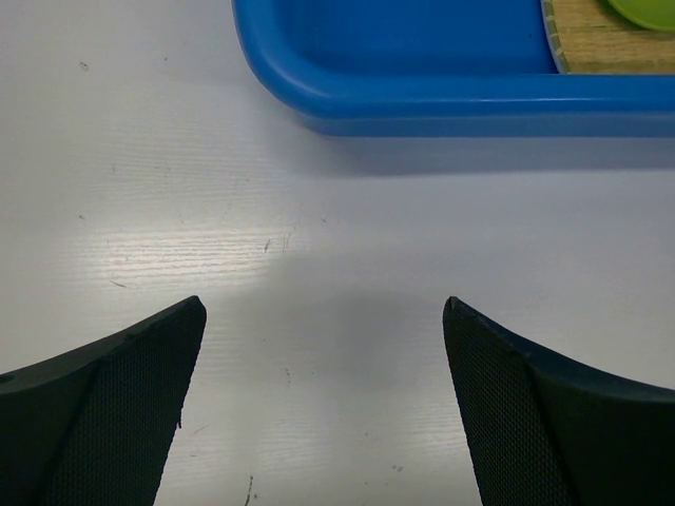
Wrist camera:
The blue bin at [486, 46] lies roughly 32 centimetres from the fingertips.
